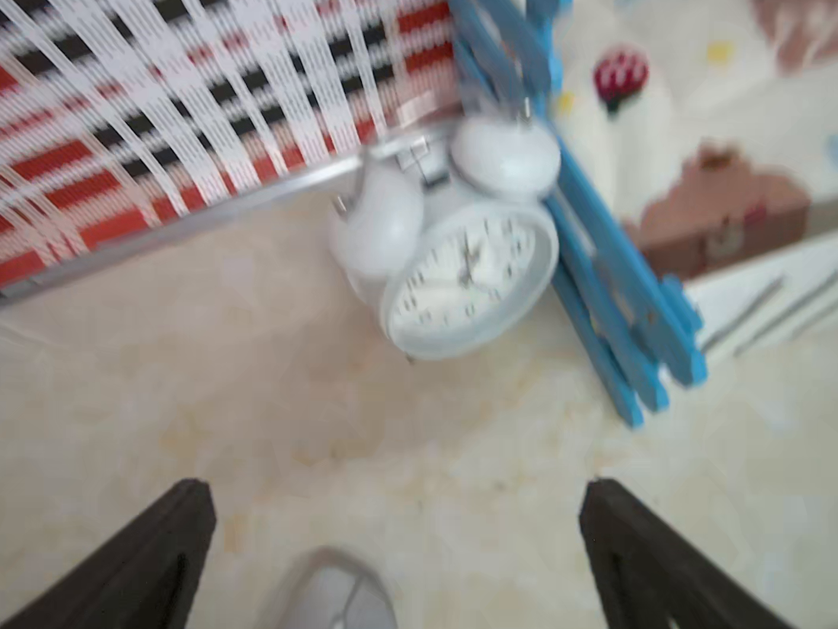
how far to the silver mouse at column 336, row 594 from gripper tips in each direction
[millimeters]
left: 29 / down: 151 / forward: 57
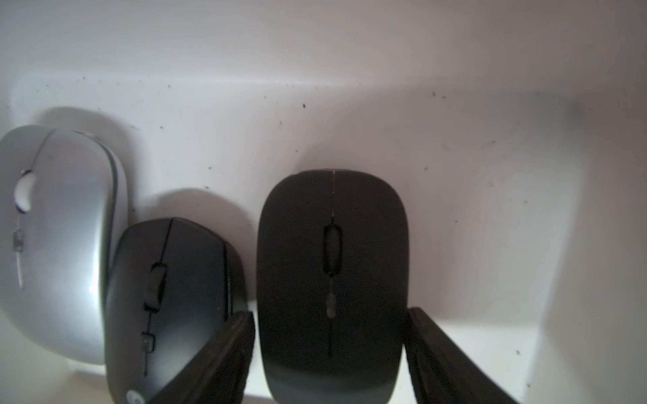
how far to the flat black mouse at column 332, row 245 from gripper tips in each direction
[millimeters]
right: 2 / up: 38 / forward: 3
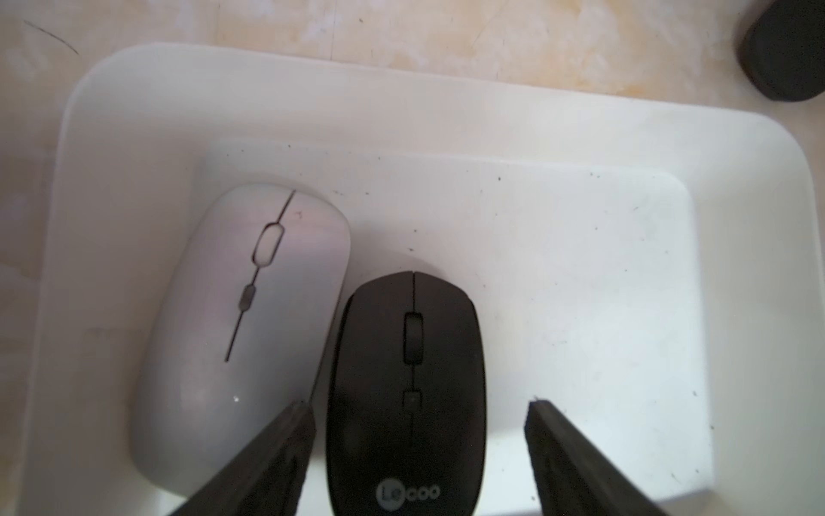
how far to the black mouse at column 407, row 392 from gripper tips in each direction
[millimeters]
left: 3 / up: 6 / forward: 4
